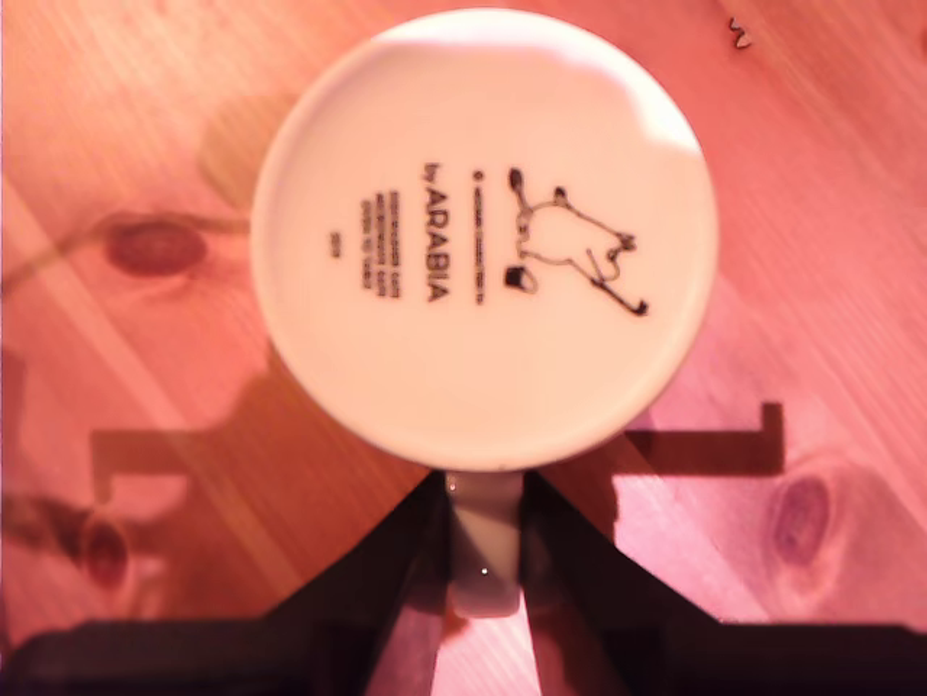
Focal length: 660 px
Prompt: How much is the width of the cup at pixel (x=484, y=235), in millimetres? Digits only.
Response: 66

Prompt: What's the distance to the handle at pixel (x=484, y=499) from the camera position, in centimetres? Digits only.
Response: 11.2

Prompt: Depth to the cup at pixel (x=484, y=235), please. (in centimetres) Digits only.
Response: 9.7

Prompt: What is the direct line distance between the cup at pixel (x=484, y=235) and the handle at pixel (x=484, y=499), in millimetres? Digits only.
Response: 45

